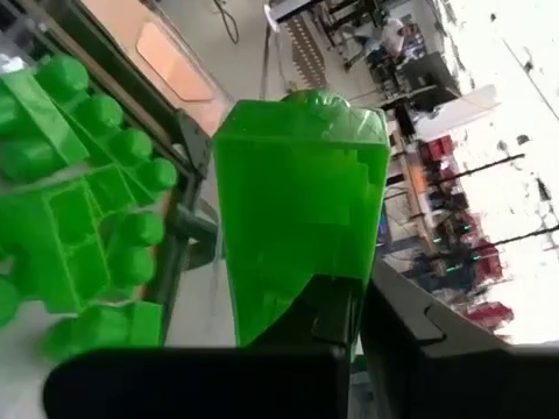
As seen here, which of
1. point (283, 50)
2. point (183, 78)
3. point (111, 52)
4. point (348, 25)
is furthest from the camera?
point (348, 25)

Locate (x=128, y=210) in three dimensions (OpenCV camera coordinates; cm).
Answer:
(-10.9, 0.0, 28.3)

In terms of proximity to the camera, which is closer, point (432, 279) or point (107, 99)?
point (107, 99)

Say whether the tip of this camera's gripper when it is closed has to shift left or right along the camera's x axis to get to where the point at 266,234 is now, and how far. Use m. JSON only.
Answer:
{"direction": "left", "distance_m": 0.022}

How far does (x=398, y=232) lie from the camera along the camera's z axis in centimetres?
306.6

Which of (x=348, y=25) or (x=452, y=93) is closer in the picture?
(x=452, y=93)

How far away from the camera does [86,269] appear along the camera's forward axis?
0.218m

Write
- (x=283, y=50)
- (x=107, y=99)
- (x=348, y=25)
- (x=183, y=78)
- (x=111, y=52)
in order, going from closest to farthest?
1. (x=107, y=99)
2. (x=111, y=52)
3. (x=183, y=78)
4. (x=283, y=50)
5. (x=348, y=25)

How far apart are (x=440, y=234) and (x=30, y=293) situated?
3.448 metres

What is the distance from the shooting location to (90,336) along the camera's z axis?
21.2 centimetres

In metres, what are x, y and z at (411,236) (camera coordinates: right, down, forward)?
(1.075, 0.221, 2.990)

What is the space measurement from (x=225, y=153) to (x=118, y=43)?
34.8 cm

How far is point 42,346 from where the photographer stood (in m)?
0.236

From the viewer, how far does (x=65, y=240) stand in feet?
0.680

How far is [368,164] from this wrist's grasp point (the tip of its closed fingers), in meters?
0.045

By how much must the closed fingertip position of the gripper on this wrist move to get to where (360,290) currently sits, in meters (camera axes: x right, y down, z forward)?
(0.000, 0.001, -0.021)

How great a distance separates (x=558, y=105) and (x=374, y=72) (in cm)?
201.2

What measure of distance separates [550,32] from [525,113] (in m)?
0.809

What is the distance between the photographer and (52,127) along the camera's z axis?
0.253 metres

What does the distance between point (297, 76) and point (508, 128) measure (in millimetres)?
2230

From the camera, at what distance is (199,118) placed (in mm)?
452

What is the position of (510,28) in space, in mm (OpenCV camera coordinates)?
(2495, -1958, 3851)

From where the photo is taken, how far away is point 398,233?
305.4 centimetres

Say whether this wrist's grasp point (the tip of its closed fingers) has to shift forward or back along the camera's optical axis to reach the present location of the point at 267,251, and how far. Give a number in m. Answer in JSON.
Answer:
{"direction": "back", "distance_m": 0.022}

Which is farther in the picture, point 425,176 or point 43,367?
point 425,176

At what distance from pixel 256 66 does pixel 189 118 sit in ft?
9.674

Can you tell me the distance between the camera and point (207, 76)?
520 mm
